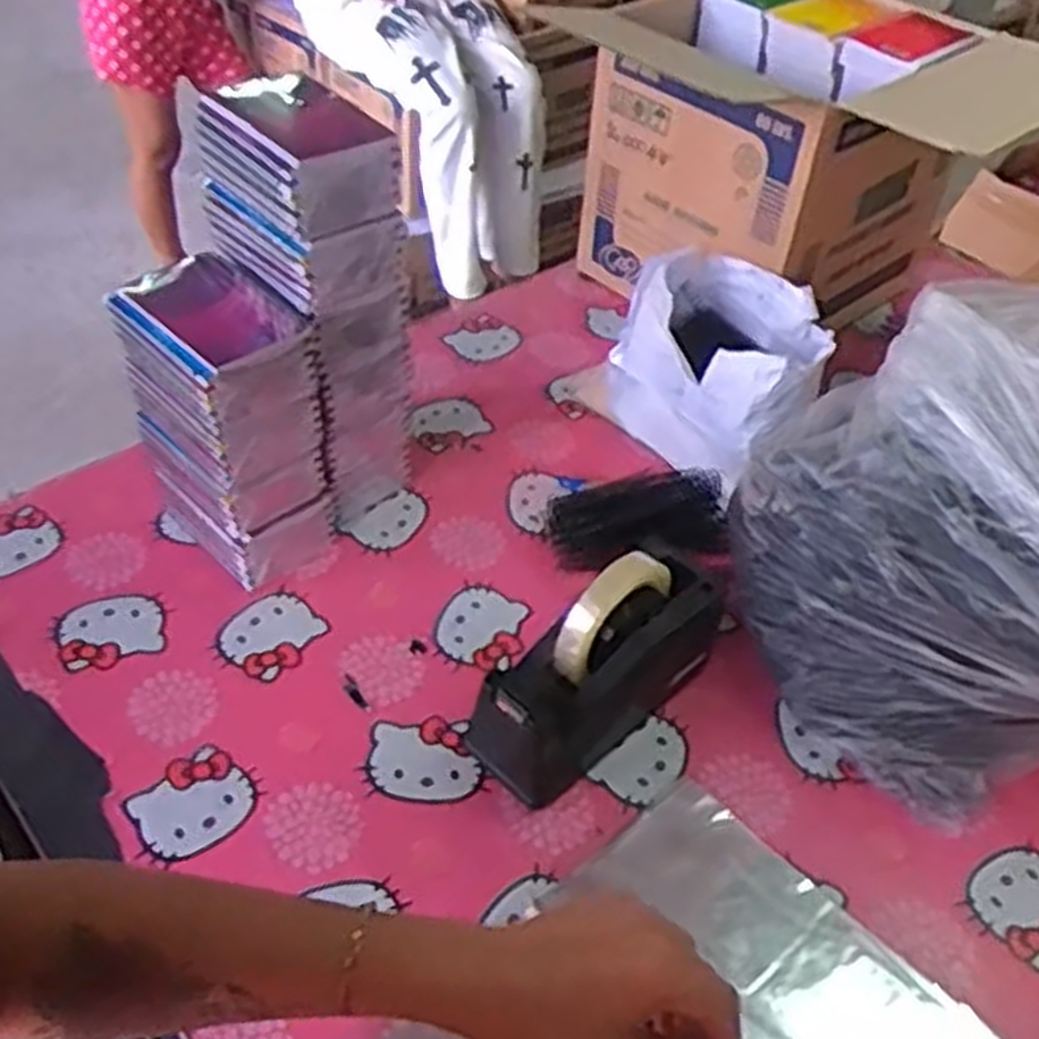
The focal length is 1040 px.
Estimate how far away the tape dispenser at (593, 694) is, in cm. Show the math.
Edges: (489, 771), (703, 573)
True size ~ 21.1 cm
Size in the image = sqrt((703 - 489)**2 + (771 - 573)**2) = 292 px
Distance = focal length * true size / size in the image = 1040 * 21.1 / 292 = 75.2 cm
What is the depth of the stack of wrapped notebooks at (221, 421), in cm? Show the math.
Edges: (194, 256), (278, 577)
True size ~ 26.9 cm
Size in the image = sqrt((278 - 194)**2 + (577 - 256)**2) = 332 px
Distance = focal length * true size / size in the image = 1040 * 26.9 / 332 = 84.3 cm
